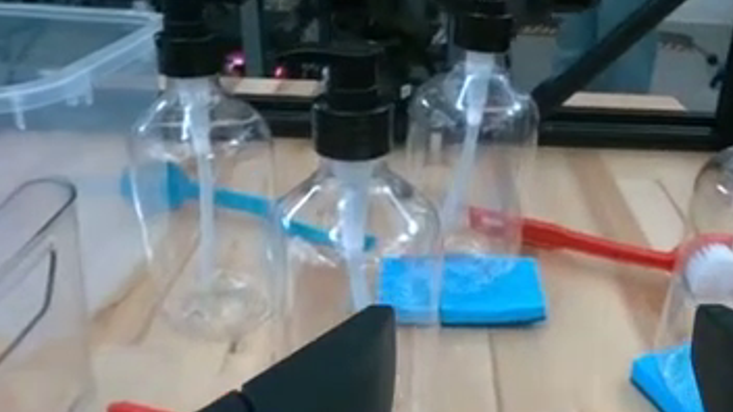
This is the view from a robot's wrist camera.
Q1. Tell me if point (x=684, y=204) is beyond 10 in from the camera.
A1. yes

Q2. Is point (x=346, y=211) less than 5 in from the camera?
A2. no

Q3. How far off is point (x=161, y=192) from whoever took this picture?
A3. 14.5 in

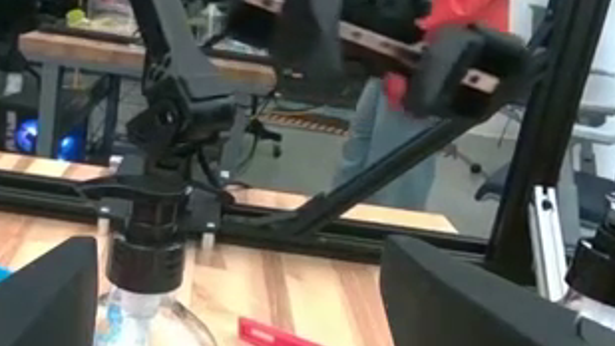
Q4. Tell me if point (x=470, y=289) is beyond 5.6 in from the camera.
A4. no

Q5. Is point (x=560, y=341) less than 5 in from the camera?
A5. yes

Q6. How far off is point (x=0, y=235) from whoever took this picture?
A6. 22.2 in

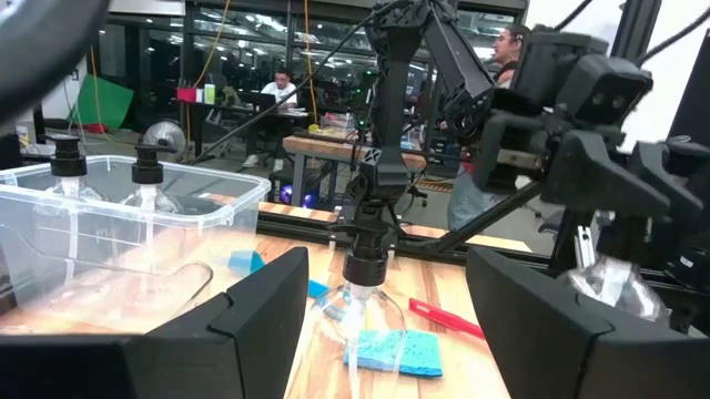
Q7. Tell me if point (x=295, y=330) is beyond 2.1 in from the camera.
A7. yes

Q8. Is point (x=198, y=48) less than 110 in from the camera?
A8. no

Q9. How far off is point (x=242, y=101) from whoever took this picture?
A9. 154.0 in

